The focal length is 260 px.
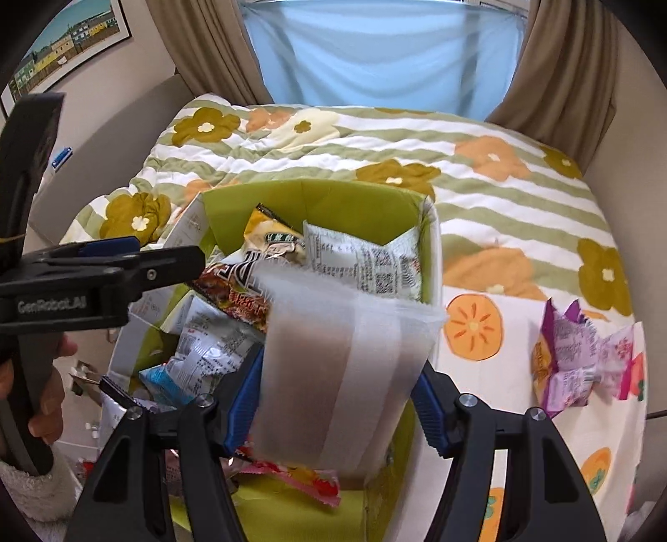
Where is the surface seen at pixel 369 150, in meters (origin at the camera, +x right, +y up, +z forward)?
(0.123, 0.453, 0.772)

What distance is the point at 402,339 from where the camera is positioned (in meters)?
0.10

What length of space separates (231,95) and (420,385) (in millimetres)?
1537

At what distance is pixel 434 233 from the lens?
0.19m

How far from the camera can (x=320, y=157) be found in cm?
77.6

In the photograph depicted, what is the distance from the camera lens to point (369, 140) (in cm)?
79.5

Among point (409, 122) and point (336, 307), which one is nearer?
point (336, 307)

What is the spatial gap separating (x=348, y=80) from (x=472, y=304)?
1.31 metres

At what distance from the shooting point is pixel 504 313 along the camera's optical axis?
273 millimetres

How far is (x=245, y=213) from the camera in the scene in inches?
10.63

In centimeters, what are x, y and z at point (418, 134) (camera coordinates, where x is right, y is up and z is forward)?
(31.0, 54.2, 77.3)

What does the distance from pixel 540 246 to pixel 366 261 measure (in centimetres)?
62.2

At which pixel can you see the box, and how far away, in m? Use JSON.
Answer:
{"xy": [431, 249], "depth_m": 0.187}

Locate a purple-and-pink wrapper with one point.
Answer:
[571, 355]

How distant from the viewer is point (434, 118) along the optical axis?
79.7 cm

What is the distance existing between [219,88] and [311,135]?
754 millimetres

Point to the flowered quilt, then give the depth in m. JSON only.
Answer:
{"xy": [479, 124], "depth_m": 0.757}

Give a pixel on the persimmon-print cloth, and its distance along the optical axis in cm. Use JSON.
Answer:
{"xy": [492, 367], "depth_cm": 24.4}

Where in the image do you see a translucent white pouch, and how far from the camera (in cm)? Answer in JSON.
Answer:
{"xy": [342, 367], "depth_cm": 9.8}

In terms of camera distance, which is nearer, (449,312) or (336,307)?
(336,307)

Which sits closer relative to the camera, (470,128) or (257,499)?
(257,499)

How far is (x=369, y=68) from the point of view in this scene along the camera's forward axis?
0.93 meters
